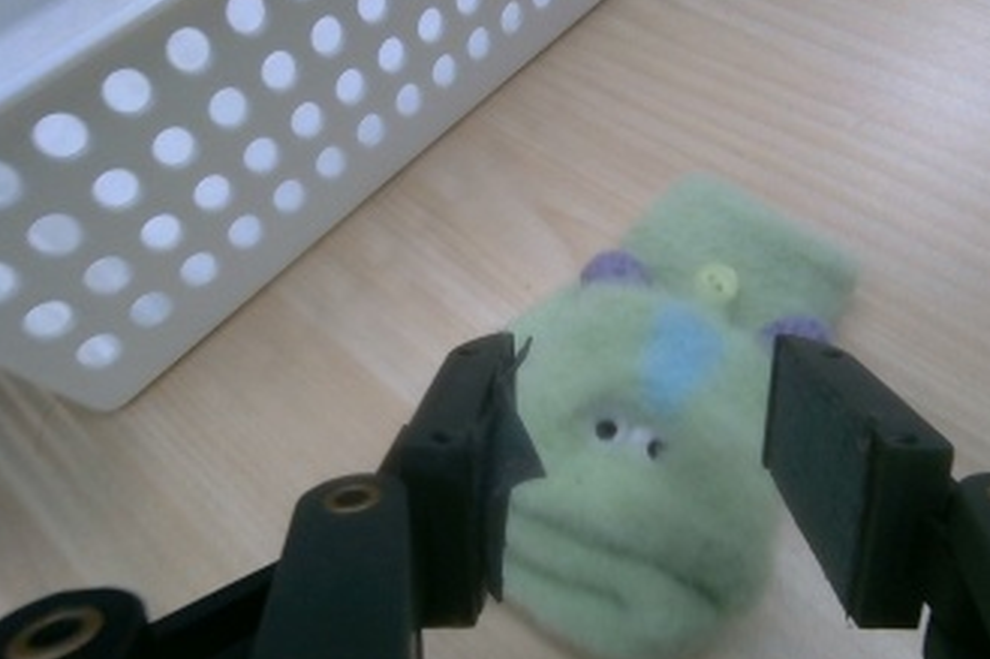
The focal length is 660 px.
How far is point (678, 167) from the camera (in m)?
0.203
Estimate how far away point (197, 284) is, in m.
0.169
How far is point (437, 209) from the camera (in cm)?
20.2
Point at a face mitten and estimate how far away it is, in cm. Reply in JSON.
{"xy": [663, 461], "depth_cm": 13.4}
